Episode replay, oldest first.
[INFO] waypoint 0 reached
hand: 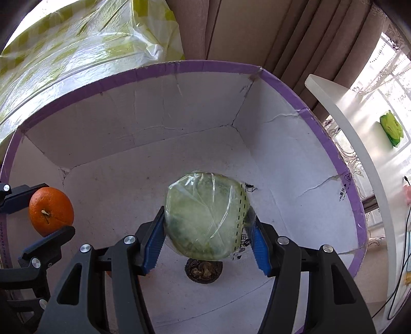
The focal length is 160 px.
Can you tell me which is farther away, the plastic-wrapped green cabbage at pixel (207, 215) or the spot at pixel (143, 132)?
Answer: the spot at pixel (143, 132)
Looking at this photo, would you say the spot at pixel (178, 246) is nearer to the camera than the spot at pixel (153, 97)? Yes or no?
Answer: yes
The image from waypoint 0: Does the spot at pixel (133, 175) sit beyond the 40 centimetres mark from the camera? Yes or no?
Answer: no
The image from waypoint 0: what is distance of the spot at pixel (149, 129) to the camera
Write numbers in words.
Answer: nineteen centimetres
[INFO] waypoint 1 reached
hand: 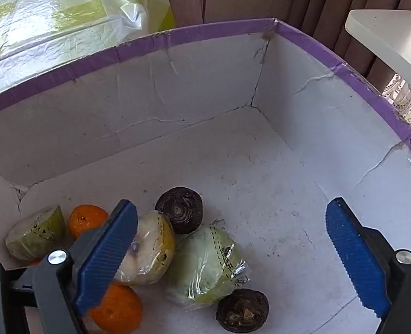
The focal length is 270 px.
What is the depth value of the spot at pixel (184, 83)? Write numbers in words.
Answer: twenty-three centimetres
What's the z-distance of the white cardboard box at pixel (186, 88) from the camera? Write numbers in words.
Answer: twenty-four centimetres
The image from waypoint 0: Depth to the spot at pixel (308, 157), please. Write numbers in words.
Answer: fifteen centimetres
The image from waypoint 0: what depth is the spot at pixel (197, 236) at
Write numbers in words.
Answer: nine centimetres
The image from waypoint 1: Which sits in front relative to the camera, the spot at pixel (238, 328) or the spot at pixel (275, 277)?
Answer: the spot at pixel (238, 328)
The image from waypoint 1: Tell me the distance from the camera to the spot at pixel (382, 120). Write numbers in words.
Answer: seventeen centimetres
